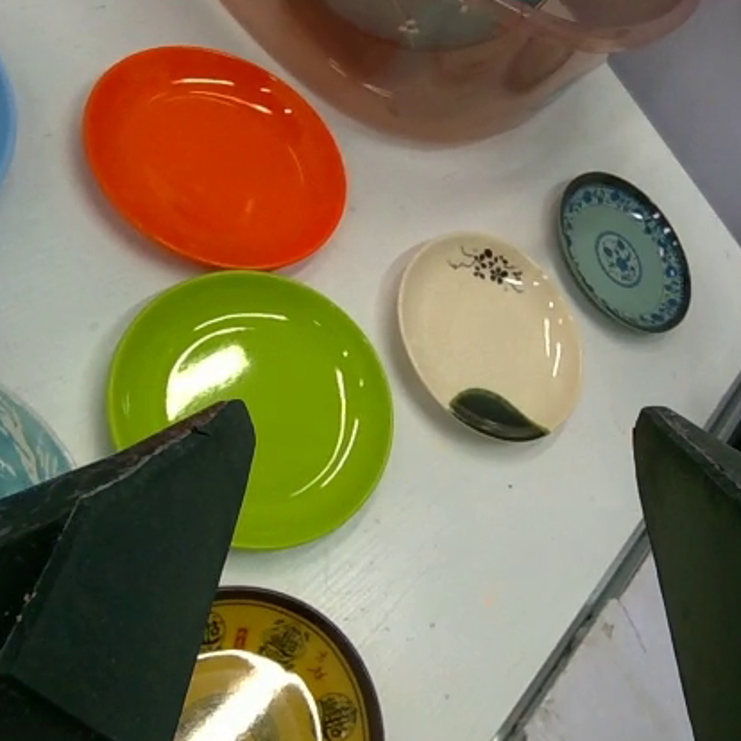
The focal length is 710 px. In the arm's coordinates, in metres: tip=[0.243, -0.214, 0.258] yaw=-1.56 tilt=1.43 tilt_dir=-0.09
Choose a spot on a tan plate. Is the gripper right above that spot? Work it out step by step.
Tan plate: at (491, 339)
Spot straight below the gripper: (169, 590)
Error right in the image: about 0.179 m
Error up in the image: about 0.186 m
Image right, in the arm's axes = (cos(yaw), sin(yaw)) = (cos(-1.56), sin(-1.56)) = (0.011, -1.000)
Image up, in the arm's axes = (-sin(yaw), cos(yaw)) = (1.000, 0.011)
Move = error right * image right + error up * image up = 0.179 * (0.011, -1.000) + 0.186 * (1.000, 0.011) = (0.188, -0.177) m
Goal = tip + move = (0.243, -0.214) + (0.188, -0.177) = (0.431, -0.391) m
Distance to move = sqrt(0.188^2 + (-0.177)^2) = 0.258 m
Lined up (within 0.02 m)? 0.258 >= 0.02, so no
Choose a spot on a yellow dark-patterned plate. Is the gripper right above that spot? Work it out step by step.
Yellow dark-patterned plate: at (281, 682)
Spot straight below the gripper: (169, 590)
Error right in the image: about 0.060 m
Error up in the image: about -0.037 m
Image right, in the arm's axes = (cos(yaw), sin(yaw)) = (cos(-1.56), sin(-1.56)) = (0.011, -1.000)
Image up, in the arm's axes = (-sin(yaw), cos(yaw)) = (1.000, 0.011)
Move = error right * image right + error up * image up = 0.060 * (0.011, -1.000) + (-0.037) * (1.000, 0.011) = (-0.036, -0.060) m
Goal = tip + move = (0.243, -0.214) + (-0.036, -0.060) = (0.207, -0.274) m
Distance to move = sqrt((-0.036)^2 + (-0.060)^2) = 0.070 m
Lined up (within 0.02 m)? 0.070 >= 0.02, so no
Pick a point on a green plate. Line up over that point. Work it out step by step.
Green plate: at (256, 339)
Spot straight below the gripper: (169, 590)
Error right in the image: about 0.017 m
Error up in the image: about 0.134 m
Image right, in the arm's axes = (cos(yaw), sin(yaw)) = (cos(-1.56), sin(-1.56)) = (0.011, -1.000)
Image up, in the arm's axes = (-sin(yaw), cos(yaw)) = (1.000, 0.011)
Move = error right * image right + error up * image up = 0.017 * (0.011, -1.000) + 0.134 * (1.000, 0.011) = (0.134, -0.016) m
Goal = tip + move = (0.243, -0.214) + (0.134, -0.016) = (0.377, -0.230) m
Distance to move = sqrt(0.134^2 + (-0.016)^2) = 0.135 m
Lined up already (within 0.02 m)? 0.135 >= 0.02, so no
